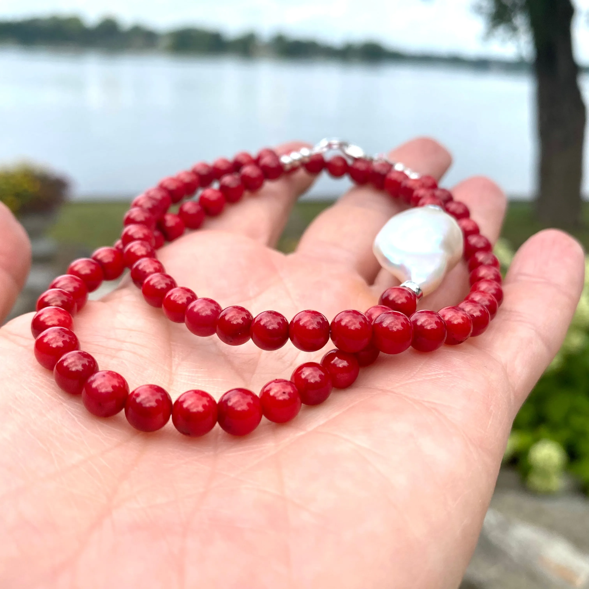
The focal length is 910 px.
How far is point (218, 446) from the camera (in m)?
0.16
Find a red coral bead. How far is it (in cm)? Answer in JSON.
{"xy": [148, 407], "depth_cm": 15.6}
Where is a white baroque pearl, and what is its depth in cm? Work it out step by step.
Position in the image: (420, 246)
Edges: (375, 254), (463, 238)
Apparent size = √((463 - 375)² + (254 - 238)²) = 89 px
Physical size ≈ 2.0 cm
Distance = focal length · physical size / apparent size = 910 · 2.0 / 89 = 20.4 cm
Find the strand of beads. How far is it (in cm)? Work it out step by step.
Position in the image: (236, 321)
Edges: (34, 335), (497, 261)
Apparent size = √((497 - 34)² + (335 - 261)²) = 469 px
Physical size ≈ 9.1 cm
Distance = focal length · physical size / apparent size = 910 · 9.1 / 469 = 17.7 cm
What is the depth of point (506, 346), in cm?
17.3
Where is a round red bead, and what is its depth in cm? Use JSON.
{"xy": [239, 412], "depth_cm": 15.7}
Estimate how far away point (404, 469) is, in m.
0.15
